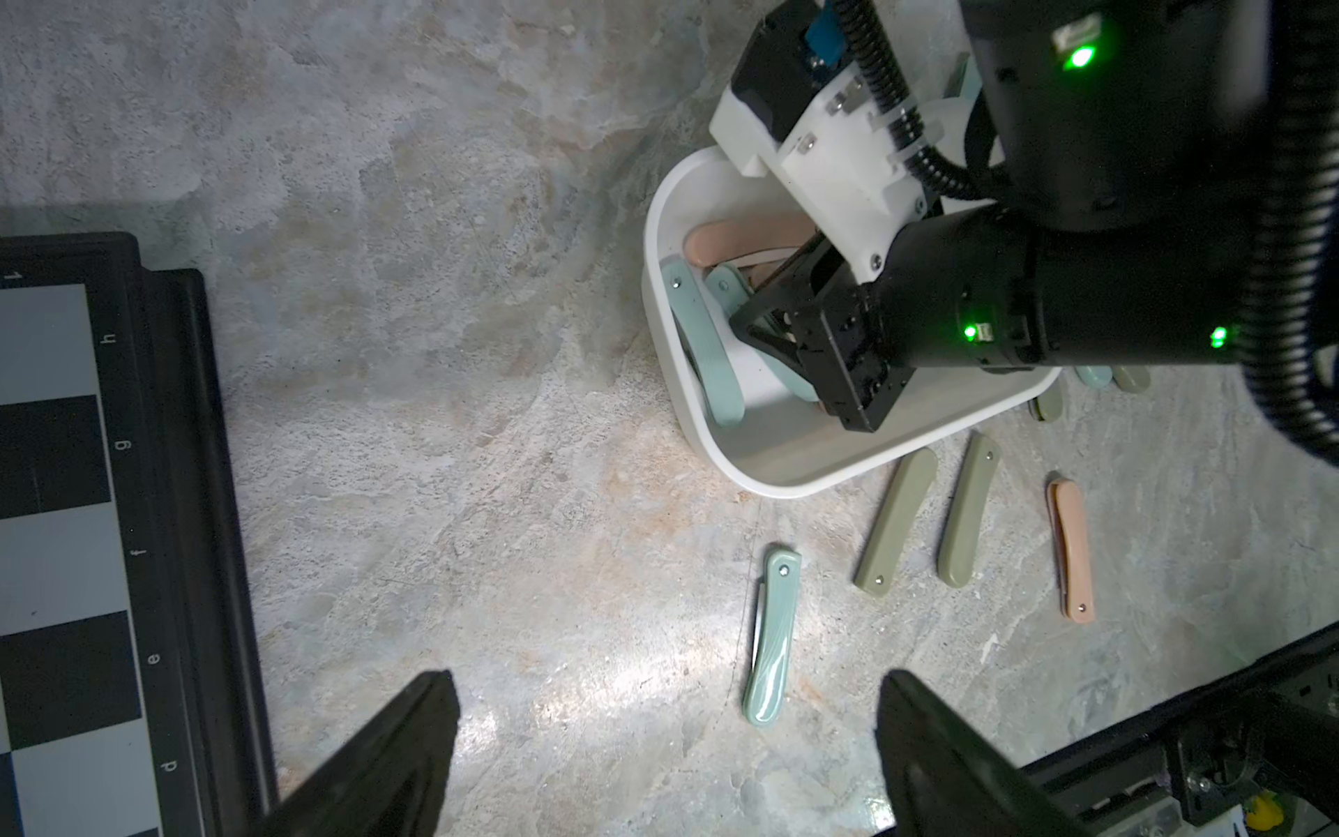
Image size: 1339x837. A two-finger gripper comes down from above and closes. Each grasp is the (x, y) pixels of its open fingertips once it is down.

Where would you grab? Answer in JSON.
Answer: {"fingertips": [[935, 502], [985, 522]]}

